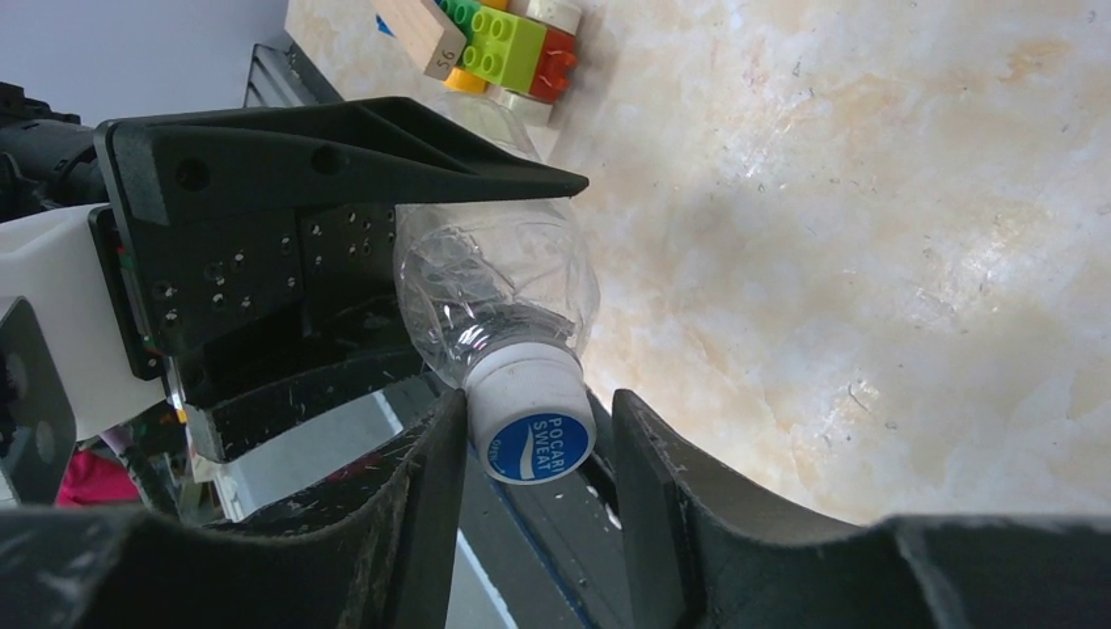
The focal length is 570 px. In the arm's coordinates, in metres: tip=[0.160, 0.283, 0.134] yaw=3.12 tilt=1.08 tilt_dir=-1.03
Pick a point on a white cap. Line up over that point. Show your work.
White cap: at (529, 416)
Where the gripper would land: (752, 363)
Error right in the picture ≈ 0.013 m (measured parallel to the ground, though from here the point appears left of the landing spot)
Error up in the picture ≈ -0.001 m
Picture right, in the arm's axes = (cos(yaw), sin(yaw)) = (cos(3.12), sin(3.12)) = (-1.000, 0.022)
Picture up, in the arm's axes = (-sin(yaw), cos(yaw)) = (-0.022, -1.000)
Move = error right * picture right + error up * picture up = 0.013 * (-1.000, 0.022) + (-0.001) * (-0.022, -1.000) = (-0.013, 0.001) m
Target = tip + move = (0.160, 0.283) + (-0.013, 0.001) = (0.147, 0.284) m
Distance to move = sqrt((-0.013)^2 + 0.001^2) = 0.013 m
Lined up to begin with (within 0.02 m)? 0.013 < 0.02, so yes
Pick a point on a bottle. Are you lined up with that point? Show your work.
Bottle: at (491, 262)
Where the gripper would land: (752, 363)
Error right in the picture ≈ -0.021 m
Error up in the picture ≈ 0.037 m
Picture right, in the arm's axes = (cos(yaw), sin(yaw)) = (cos(3.12), sin(3.12)) = (-1.000, 0.022)
Picture up, in the arm's axes = (-sin(yaw), cos(yaw)) = (-0.022, -1.000)
Move = error right * picture right + error up * picture up = -0.021 * (-1.000, 0.022) + 0.037 * (-0.022, -1.000) = (0.020, -0.037) m
Target = tip + move = (0.160, 0.283) + (0.020, -0.037) = (0.180, 0.246) m
Distance to move = sqrt(0.020^2 + (-0.037)^2) = 0.042 m
Lined up (within 0.02 m)? 0.042 >= 0.02, so no
